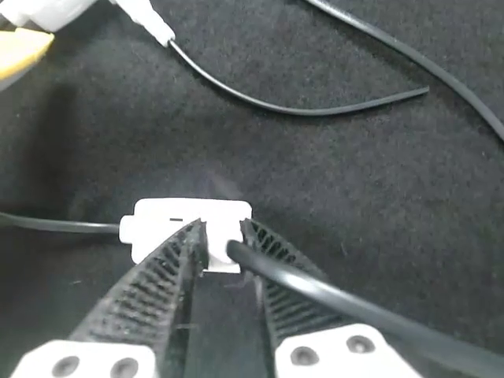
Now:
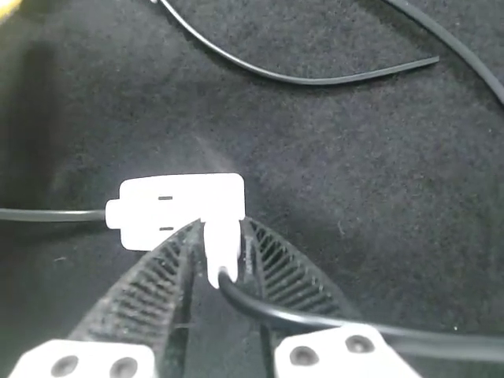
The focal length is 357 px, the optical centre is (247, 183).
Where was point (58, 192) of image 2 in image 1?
[75, 220]
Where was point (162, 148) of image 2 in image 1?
[173, 176]
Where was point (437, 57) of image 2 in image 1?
[427, 88]
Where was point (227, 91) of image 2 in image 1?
[233, 123]
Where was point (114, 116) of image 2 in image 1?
[128, 147]
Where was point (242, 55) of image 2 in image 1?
[245, 90]
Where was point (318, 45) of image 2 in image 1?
[316, 79]
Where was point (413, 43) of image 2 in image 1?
[404, 75]
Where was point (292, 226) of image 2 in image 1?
[297, 248]
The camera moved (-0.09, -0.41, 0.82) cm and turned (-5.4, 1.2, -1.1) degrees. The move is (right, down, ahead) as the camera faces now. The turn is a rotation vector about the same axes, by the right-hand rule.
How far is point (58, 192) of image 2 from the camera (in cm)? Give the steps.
Same point in image 1: (75, 220)
Lens distortion: small
Without the rotation = (75, 220) rotated by (5.4, -1.2, 1.1) degrees = (66, 183)
Parallax in y = 183 - 192 = -9 px, too small to triangulate
Depth by eye ≈ 15.3 cm
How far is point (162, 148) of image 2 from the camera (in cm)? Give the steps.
Same point in image 1: (173, 176)
Lens distortion: small
Without the rotation = (173, 176) rotated by (5.4, -1.2, 1.1) degrees = (165, 141)
Parallax in y = 141 - 148 = -7 px, too small to triangulate
Depth by eye ≈ 15.1 cm
